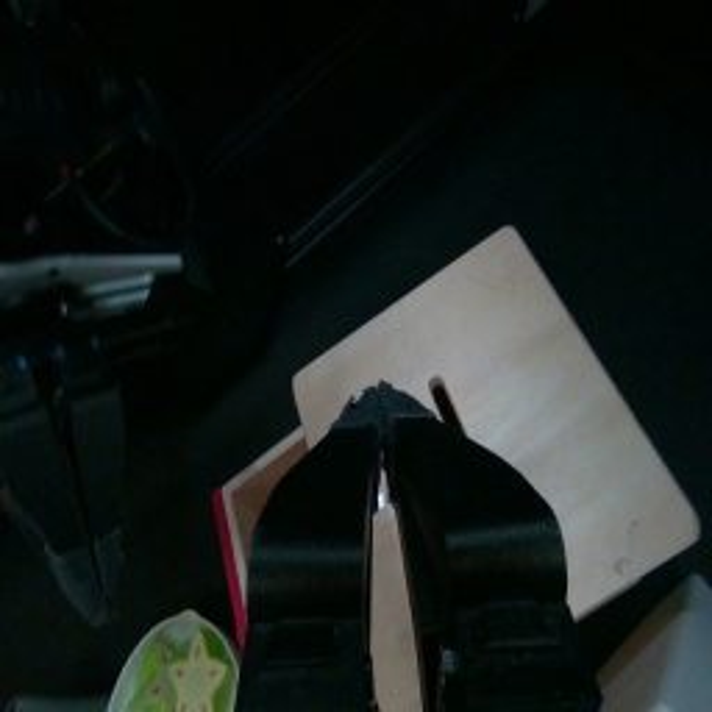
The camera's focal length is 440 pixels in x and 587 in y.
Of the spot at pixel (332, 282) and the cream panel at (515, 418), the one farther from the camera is the spot at pixel (332, 282).
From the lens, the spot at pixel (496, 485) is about 8 centimeters away.
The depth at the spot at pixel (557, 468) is 20 centimeters.
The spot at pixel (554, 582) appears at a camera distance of 7 centimeters.
